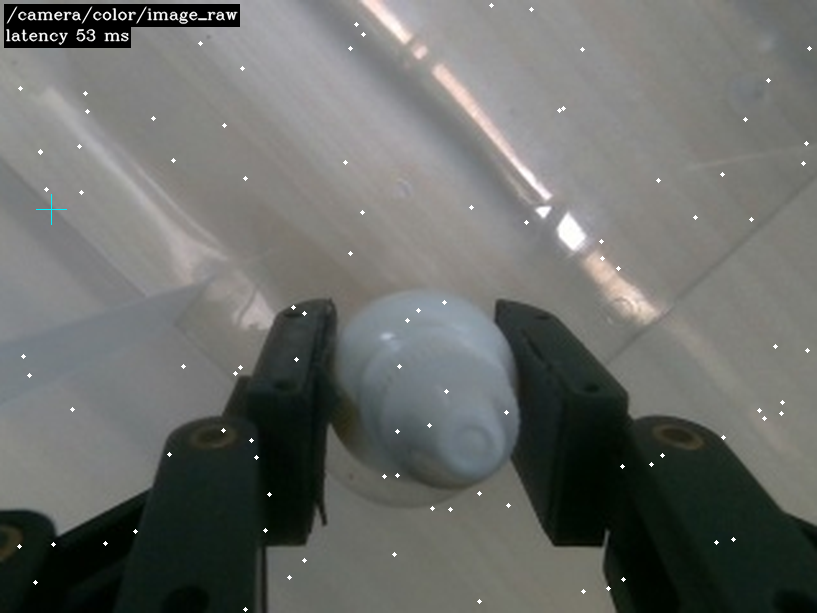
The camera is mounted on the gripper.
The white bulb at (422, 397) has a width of 2.7 centimeters.
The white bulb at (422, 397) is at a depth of 7.4 centimeters.
